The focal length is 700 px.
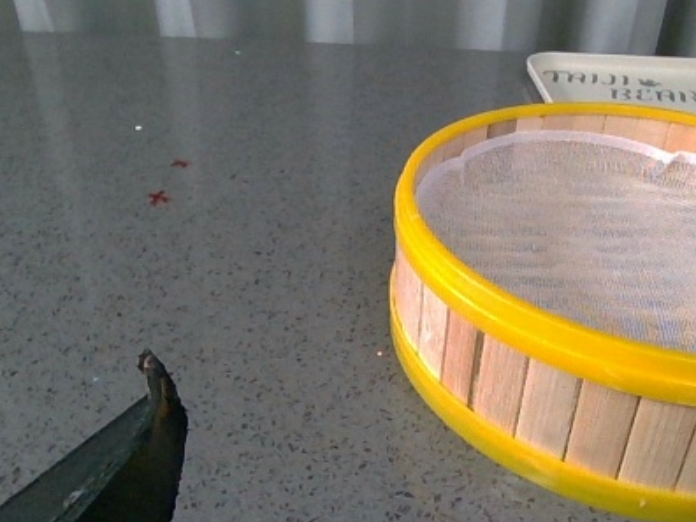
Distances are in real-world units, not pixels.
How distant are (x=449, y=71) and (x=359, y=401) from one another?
45.2 cm

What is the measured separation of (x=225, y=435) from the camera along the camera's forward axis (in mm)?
259

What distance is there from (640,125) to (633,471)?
0.705 ft

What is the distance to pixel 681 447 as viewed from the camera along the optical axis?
204 mm

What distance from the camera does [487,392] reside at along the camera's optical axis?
23.5 cm

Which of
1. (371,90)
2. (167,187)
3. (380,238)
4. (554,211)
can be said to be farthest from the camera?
(371,90)

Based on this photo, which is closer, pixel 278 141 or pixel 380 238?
pixel 380 238

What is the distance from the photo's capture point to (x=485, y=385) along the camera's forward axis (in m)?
0.233

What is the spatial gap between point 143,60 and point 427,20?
278 mm

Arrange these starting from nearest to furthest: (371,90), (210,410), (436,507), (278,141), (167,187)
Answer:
(436,507), (210,410), (167,187), (278,141), (371,90)

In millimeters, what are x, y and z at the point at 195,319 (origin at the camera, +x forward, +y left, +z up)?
(320, 67, -26)

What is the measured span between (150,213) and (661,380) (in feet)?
0.980

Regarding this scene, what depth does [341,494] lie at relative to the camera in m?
0.235

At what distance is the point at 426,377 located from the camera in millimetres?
263

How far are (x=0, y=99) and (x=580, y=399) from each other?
0.521m

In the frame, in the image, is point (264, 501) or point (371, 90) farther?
point (371, 90)

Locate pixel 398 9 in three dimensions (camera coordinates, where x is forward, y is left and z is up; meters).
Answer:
(0.695, -0.050, 0.250)

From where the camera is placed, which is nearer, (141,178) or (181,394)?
(181,394)

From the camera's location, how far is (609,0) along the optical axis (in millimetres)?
659

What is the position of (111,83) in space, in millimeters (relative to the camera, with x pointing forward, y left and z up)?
(608, 198, 150)

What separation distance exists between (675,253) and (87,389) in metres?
0.259

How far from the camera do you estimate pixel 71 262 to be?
363 mm

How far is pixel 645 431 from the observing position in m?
0.205
